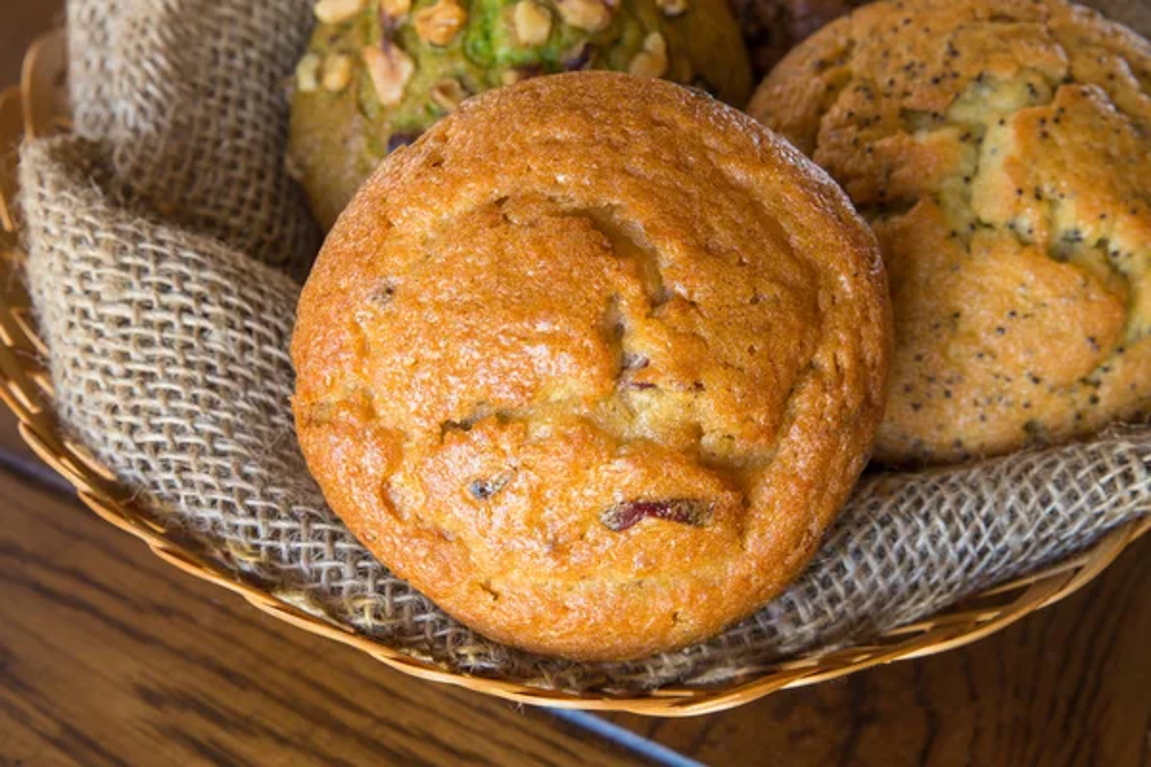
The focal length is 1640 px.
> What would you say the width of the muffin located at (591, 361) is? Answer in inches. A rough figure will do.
3 in
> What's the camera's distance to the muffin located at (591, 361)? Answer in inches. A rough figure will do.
9 in
